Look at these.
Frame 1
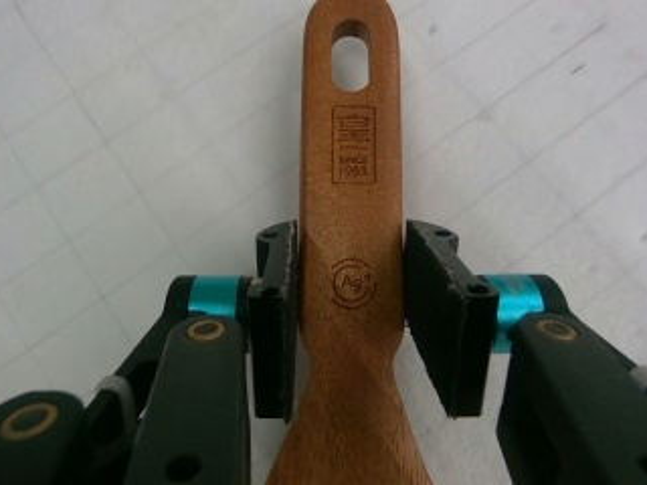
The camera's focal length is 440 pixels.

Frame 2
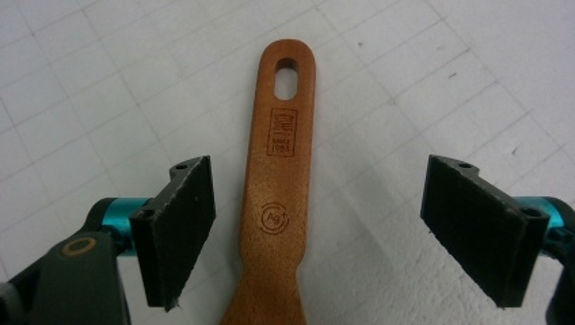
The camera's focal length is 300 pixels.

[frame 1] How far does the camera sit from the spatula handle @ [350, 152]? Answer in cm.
9.2 centimeters

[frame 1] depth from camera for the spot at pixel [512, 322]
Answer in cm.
7.7 centimeters

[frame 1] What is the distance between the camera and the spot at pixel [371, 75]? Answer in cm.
9.5 centimeters

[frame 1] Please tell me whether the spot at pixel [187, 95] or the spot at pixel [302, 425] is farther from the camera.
the spot at pixel [187, 95]

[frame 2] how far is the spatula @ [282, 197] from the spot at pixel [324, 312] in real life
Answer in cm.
4.5 centimeters

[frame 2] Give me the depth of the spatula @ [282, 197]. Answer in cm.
10.9 centimeters

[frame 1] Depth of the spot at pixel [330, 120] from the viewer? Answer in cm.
9.3 centimeters

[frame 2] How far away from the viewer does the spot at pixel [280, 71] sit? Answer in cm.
13.1 centimeters

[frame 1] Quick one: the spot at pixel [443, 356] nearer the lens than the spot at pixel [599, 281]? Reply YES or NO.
YES

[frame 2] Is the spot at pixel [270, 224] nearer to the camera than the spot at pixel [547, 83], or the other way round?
the spot at pixel [270, 224]

